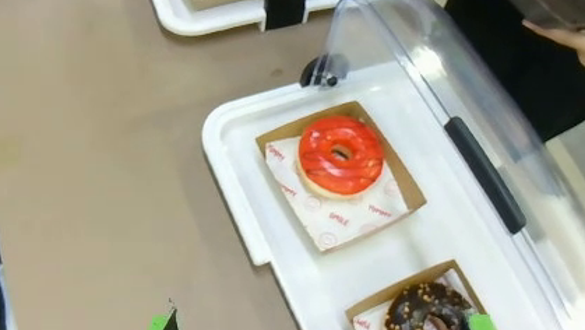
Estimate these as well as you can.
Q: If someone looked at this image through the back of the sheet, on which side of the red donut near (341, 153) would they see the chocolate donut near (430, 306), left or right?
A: left
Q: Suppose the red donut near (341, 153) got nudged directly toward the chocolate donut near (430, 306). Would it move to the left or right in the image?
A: right
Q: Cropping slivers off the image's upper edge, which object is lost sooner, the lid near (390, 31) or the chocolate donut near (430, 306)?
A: the lid
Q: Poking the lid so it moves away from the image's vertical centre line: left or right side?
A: left
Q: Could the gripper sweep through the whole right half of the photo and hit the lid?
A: yes
